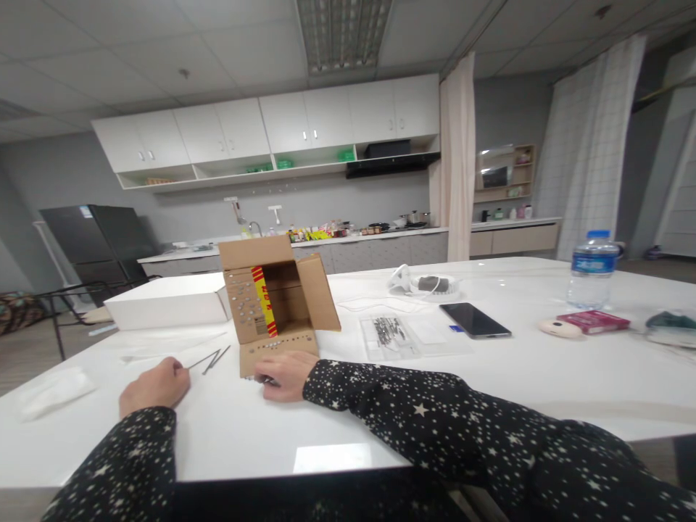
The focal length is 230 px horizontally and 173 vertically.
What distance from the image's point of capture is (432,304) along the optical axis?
63.8 centimetres

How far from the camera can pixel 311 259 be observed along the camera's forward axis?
447 mm

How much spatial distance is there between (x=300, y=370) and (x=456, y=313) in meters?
0.412

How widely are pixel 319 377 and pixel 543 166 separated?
3.768 m

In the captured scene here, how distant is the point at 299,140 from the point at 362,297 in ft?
7.325

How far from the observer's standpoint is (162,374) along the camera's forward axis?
358mm

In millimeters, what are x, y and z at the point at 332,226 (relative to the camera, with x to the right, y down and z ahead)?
(-181, -511, 2534)

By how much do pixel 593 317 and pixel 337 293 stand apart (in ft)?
2.018

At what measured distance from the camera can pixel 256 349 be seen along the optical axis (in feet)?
1.430

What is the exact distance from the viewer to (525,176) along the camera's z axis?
290.1cm

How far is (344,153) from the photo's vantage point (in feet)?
7.674

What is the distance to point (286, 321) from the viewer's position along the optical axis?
25.03 inches

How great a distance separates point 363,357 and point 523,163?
3521mm

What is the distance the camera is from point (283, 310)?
640 mm

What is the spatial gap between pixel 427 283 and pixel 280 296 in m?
0.427

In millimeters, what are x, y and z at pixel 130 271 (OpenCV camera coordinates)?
(-2515, 156, 2460)

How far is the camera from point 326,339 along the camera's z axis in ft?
1.671

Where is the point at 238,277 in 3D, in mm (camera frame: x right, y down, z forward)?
(-229, 47, 459)
